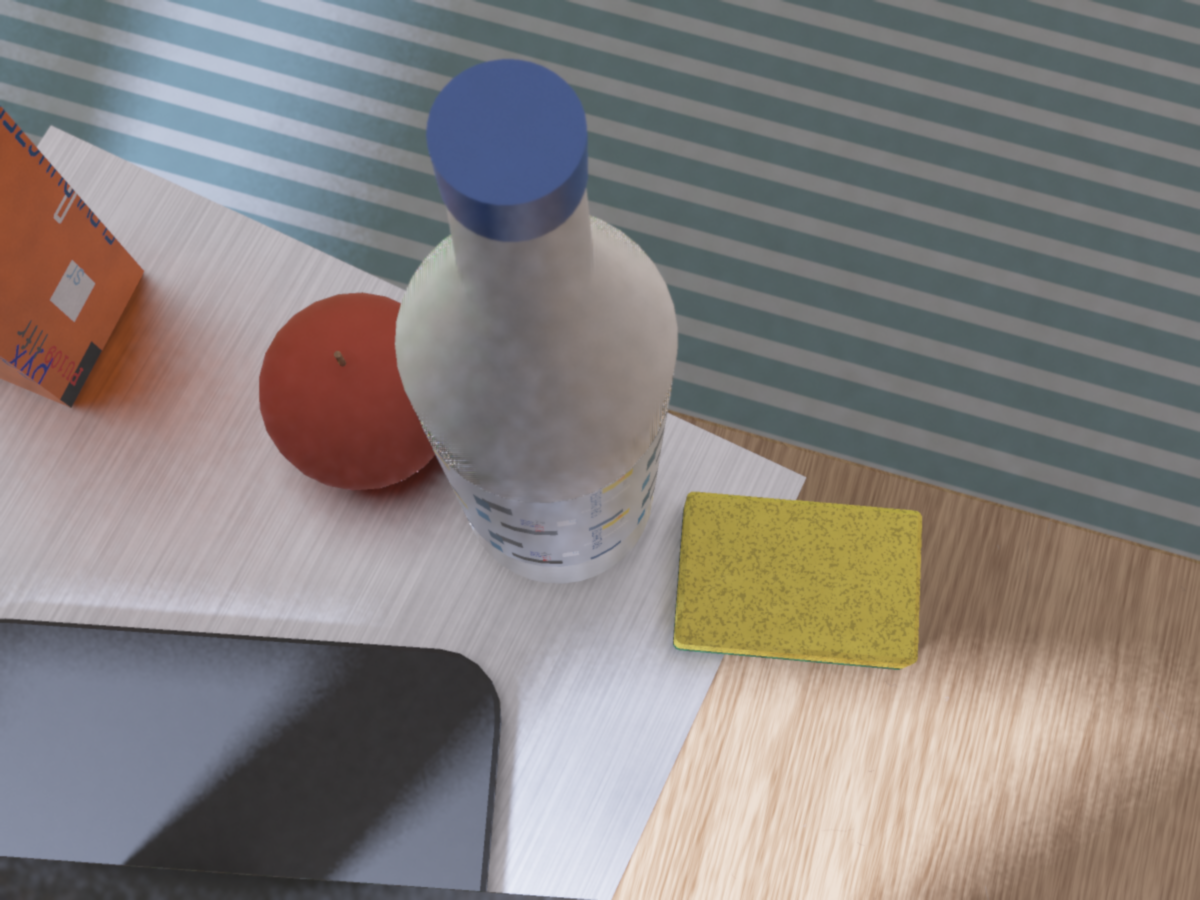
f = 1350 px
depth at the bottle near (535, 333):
12.2 inches
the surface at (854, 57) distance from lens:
63.2 inches
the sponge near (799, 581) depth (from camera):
20.0 inches
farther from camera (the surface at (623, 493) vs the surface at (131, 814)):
the surface at (131, 814)
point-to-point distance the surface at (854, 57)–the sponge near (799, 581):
48.6 inches
